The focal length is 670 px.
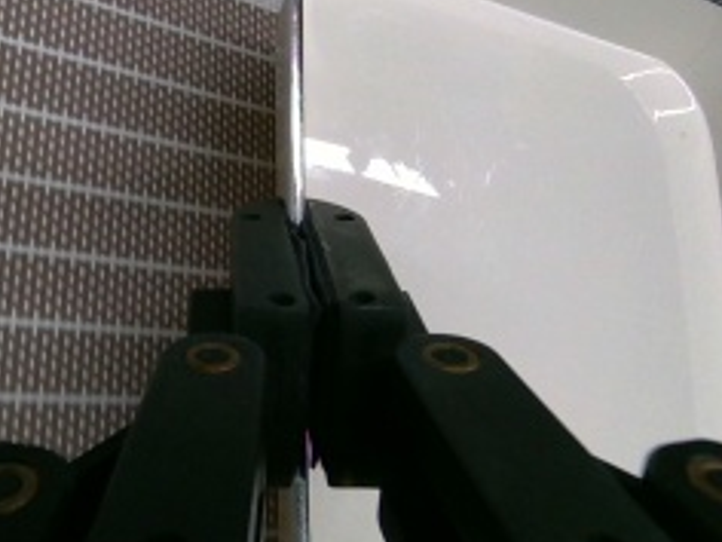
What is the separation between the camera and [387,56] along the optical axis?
0.166 metres

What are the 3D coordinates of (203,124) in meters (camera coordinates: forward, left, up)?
(0.133, 0.032, 0.030)

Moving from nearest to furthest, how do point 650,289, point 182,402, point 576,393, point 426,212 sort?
1. point 182,402
2. point 426,212
3. point 576,393
4. point 650,289

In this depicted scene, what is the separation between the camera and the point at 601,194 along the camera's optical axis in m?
0.206

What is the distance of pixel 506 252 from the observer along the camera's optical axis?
0.579 feet

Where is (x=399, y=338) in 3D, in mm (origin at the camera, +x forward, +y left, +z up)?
(79, -4, -8)

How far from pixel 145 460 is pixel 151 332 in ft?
0.217

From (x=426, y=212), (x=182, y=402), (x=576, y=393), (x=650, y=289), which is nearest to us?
(x=182, y=402)

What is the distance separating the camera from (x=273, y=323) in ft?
0.256

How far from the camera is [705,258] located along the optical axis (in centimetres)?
22.8

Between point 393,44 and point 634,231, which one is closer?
point 393,44

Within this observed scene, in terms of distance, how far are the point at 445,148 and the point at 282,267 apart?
0.094 metres

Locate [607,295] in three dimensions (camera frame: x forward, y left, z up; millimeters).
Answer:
(200, -68, -7)

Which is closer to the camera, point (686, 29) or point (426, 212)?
point (426, 212)

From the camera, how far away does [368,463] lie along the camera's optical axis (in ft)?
0.266

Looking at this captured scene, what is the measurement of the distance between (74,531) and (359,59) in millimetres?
130

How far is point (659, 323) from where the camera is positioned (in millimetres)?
213

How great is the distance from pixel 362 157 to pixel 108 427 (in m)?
0.081

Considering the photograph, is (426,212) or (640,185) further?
(640,185)

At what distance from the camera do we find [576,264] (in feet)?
0.634

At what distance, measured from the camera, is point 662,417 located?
0.687 feet

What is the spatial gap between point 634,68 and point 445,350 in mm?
177

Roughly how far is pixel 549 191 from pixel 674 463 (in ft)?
0.429
